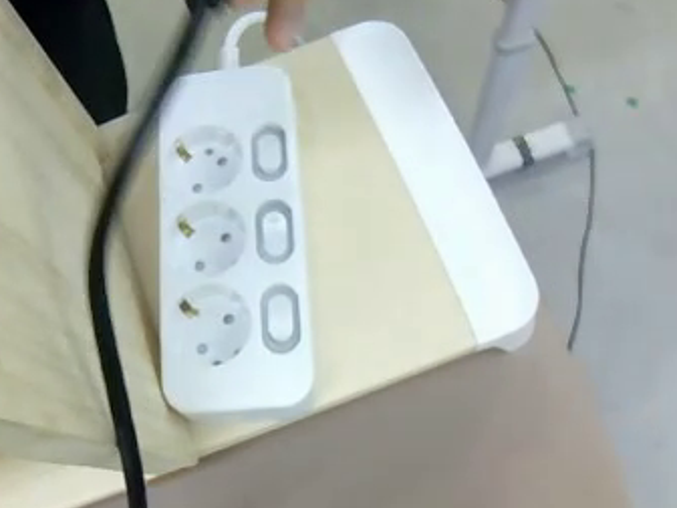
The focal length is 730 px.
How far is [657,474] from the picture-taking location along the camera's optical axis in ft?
4.141

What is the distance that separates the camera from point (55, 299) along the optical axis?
216mm

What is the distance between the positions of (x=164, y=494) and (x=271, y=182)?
0.186m

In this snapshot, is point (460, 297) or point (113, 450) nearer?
point (113, 450)

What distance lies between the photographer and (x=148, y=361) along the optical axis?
319mm

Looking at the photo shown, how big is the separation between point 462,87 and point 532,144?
0.223 meters

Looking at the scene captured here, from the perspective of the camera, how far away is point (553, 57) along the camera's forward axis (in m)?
1.567

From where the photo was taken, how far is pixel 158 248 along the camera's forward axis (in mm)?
371

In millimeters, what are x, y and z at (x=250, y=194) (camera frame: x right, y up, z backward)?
(-41, 29, -348)

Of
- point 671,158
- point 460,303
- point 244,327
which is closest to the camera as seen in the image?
point 244,327

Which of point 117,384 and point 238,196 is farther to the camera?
point 238,196

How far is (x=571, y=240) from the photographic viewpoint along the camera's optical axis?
1.424m

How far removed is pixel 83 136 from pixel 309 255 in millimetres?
132

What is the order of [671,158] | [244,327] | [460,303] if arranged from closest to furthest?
1. [244,327]
2. [460,303]
3. [671,158]

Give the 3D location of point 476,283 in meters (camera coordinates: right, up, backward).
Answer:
(0.070, -0.014, -0.368)

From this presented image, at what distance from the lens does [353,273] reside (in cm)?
37.2

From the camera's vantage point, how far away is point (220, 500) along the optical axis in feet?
1.266

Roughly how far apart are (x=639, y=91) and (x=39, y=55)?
4.902 ft

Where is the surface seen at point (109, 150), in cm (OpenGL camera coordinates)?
(-12.8, 6.1, -39.8)

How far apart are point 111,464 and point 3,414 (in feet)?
0.308

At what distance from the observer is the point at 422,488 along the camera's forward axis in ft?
1.266

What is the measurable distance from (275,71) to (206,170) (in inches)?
2.52

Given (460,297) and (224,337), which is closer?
(224,337)
